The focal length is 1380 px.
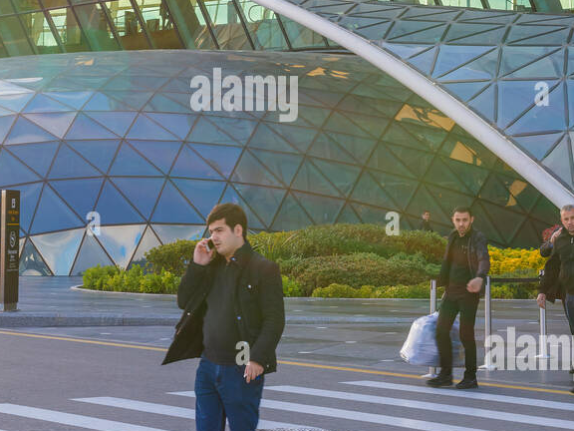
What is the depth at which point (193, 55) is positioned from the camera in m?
39.7

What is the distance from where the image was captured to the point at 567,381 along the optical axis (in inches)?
583

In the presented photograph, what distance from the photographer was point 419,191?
3467cm

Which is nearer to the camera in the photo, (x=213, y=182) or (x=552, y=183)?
(x=552, y=183)

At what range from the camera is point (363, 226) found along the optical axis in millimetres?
31016

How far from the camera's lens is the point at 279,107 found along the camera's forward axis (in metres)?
36.3

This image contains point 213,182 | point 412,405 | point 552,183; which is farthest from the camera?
point 213,182

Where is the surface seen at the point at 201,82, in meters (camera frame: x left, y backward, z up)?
(2.31, -37.34, 3.61)

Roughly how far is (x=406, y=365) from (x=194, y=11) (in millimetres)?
24990

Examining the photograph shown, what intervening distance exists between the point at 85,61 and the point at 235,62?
4947 mm

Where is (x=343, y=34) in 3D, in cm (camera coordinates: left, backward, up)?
(-126, -3091, 406)

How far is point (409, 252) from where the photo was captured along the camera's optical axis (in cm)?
2992

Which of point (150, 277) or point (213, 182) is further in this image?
point (213, 182)

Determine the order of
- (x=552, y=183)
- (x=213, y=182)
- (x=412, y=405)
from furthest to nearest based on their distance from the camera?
(x=213, y=182), (x=552, y=183), (x=412, y=405)

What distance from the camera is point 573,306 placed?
14.3 m

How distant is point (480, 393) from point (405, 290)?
12.7 metres

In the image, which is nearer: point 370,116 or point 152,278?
point 152,278

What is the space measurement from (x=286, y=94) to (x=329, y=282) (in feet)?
34.7

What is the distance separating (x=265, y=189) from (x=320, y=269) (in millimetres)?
7100

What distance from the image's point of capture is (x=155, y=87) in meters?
37.0

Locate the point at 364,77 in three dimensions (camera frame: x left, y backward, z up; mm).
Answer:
(-2100, -37530, 3752)

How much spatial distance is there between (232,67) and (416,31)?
8.28m

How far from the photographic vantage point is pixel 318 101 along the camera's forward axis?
3650 cm
